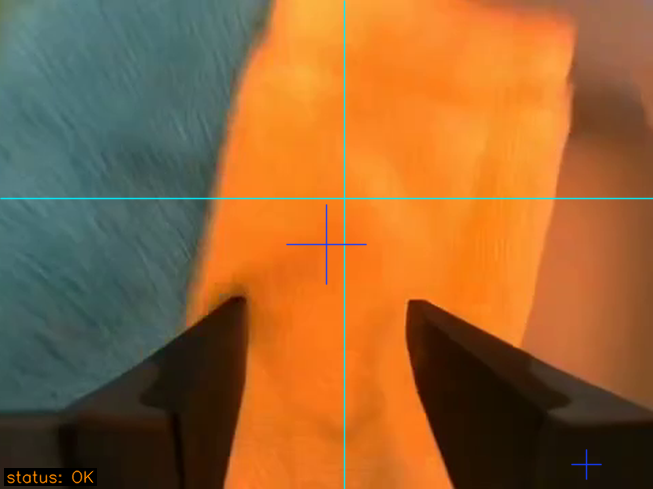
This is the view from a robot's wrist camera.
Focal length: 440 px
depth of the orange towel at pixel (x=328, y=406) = 0.098 m
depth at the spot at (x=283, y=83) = 0.104 m
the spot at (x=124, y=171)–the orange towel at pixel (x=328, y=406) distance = 0.070 m
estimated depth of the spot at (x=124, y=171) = 0.099 m
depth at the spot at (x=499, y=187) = 0.112 m
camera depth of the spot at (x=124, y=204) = 0.098 m
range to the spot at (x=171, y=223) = 0.102 m
